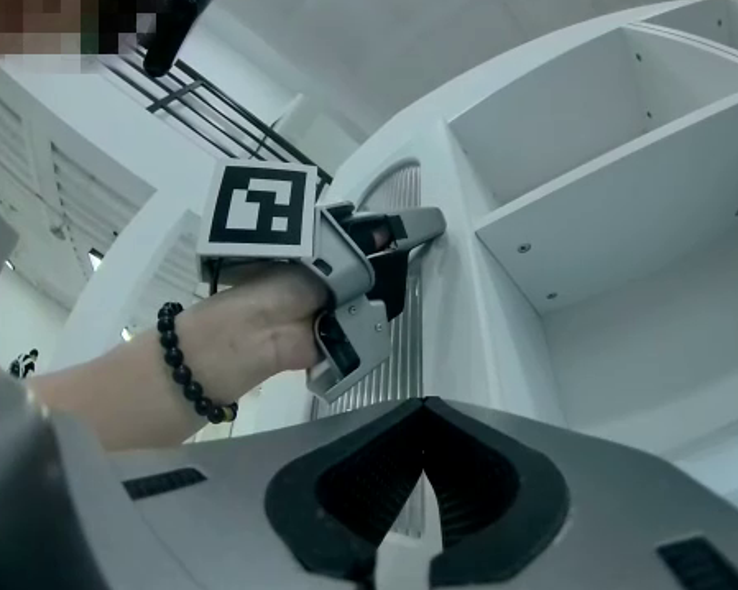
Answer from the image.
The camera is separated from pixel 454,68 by 2886 millimetres.
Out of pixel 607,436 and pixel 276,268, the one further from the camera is pixel 607,436.
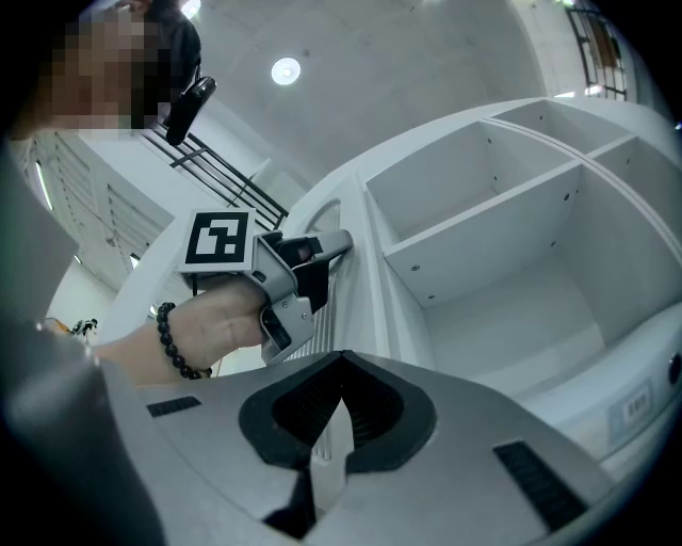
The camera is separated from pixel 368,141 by 3389 millimetres.
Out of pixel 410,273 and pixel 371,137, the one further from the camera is pixel 371,137.
